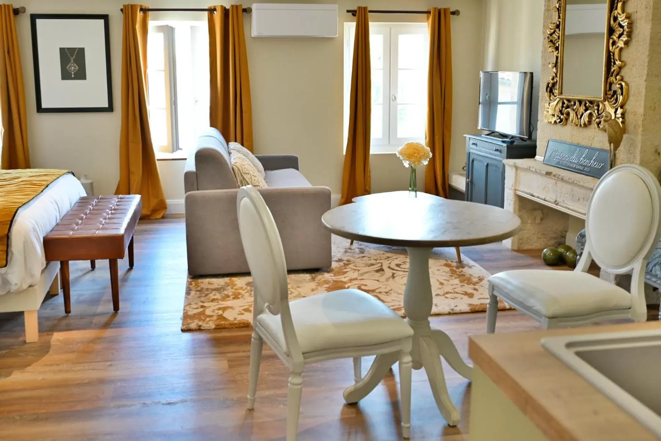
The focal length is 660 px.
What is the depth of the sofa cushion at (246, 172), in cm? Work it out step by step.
Opposite edges: (233, 152), (262, 188)
Real size: about 31.5 cm
Size in the image = sqrt((262 - 233)^2 + (188 - 152)^2) = 46 px
Depth = focal length * real size / size in the image = 660 * 31.5 / 46 = 452.0 cm
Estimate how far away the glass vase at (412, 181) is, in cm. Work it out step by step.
Opposite edges: (414, 166), (414, 196)
Real size: about 19.7 cm
Size in the image = 196 - 166 = 30 px
Depth = focal length * real size / size in the image = 660 * 19.7 / 30 = 433.4 cm
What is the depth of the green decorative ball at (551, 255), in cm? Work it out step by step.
Opposite edges: (541, 256), (562, 256)
Real size: about 14.7 cm
Size in the image = 562 - 541 = 21 px
Depth = focal length * real size / size in the image = 660 * 14.7 / 21 = 462.0 cm
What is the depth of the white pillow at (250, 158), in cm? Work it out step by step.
Opposite edges: (228, 143), (264, 169)
Real size: about 36.5 cm
Size in the image = sqrt((264 - 228)^2 + (169 - 143)^2) = 44 px
Depth = focal length * real size / size in the image = 660 * 36.5 / 44 = 547.5 cm
